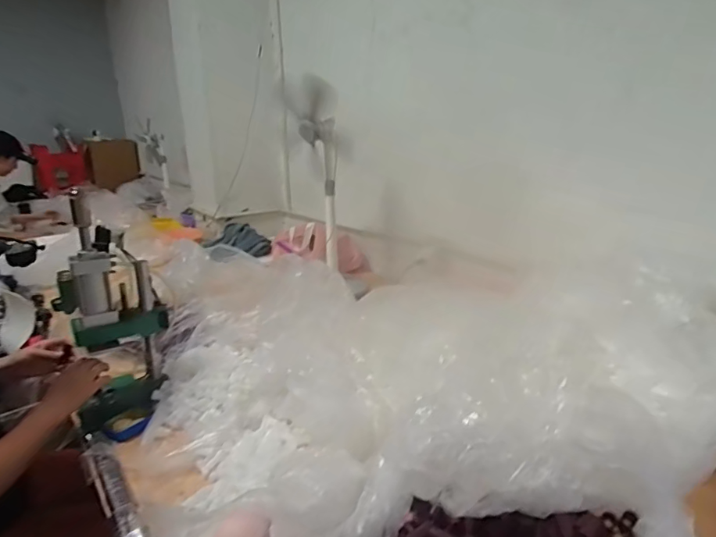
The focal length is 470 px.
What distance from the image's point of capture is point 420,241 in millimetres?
2112

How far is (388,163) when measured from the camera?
1977 mm

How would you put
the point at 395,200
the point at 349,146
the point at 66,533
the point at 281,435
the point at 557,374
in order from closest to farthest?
1. the point at 557,374
2. the point at 281,435
3. the point at 66,533
4. the point at 349,146
5. the point at 395,200

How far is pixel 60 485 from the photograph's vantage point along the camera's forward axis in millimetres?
965

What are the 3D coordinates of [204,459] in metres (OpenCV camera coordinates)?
(-0.293, 0.365, 0.899)

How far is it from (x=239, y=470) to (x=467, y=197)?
1582mm

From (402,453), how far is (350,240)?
4.735 ft

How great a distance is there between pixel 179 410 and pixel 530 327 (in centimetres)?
77.1

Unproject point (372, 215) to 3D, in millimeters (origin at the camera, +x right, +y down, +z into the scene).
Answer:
(62, -230, 2024)

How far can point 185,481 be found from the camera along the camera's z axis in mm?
880

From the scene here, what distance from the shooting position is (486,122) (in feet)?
6.383

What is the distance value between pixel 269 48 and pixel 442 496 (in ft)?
7.958

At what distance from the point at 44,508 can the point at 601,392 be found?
3.505 feet

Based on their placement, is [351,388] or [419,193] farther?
[419,193]

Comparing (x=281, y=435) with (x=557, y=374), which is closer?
(x=557, y=374)

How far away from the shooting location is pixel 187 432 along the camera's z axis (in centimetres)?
101.2

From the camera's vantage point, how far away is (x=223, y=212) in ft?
8.080

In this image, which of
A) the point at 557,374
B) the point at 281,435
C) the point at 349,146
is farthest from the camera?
the point at 349,146

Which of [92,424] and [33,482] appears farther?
[92,424]

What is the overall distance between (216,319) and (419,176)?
114.1cm

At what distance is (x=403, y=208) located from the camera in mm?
2061

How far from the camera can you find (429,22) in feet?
6.308

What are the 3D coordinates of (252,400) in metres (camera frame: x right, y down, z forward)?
(-0.234, 0.290, 1.040)
